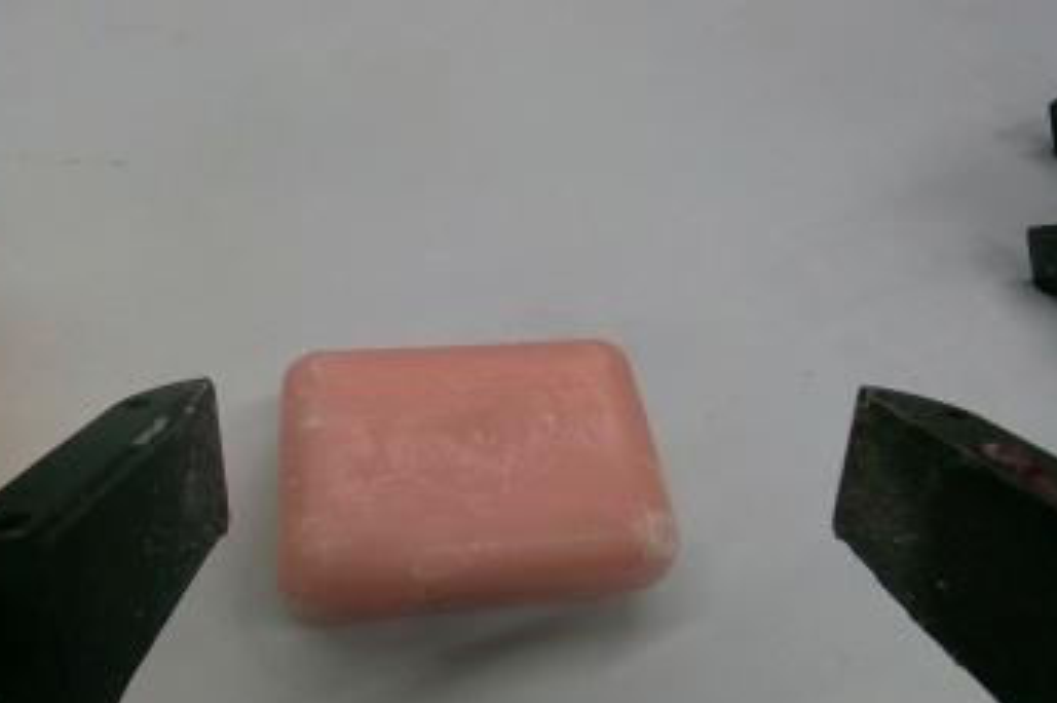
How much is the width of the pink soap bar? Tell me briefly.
I'd estimate 2.9 inches.
